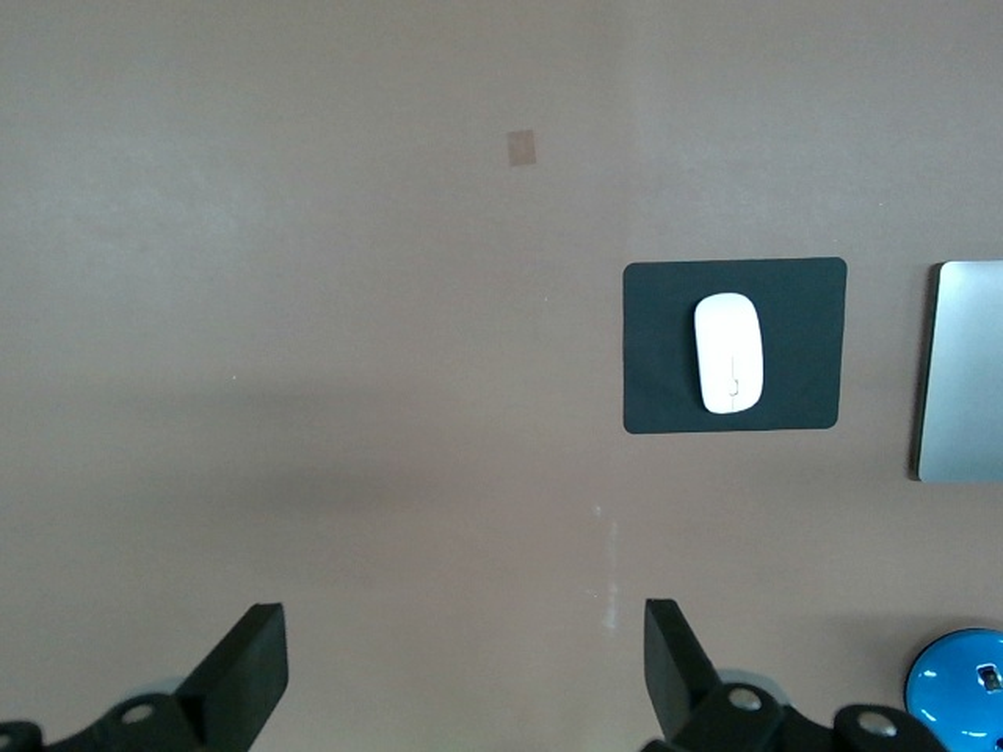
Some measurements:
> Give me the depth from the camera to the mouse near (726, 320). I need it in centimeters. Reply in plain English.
Looking through the camera, the mouse near (726, 320) is about 55.3 centimeters away.
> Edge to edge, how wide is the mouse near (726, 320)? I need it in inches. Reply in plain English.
The width across the mouse near (726, 320) works out to 2.3 inches.
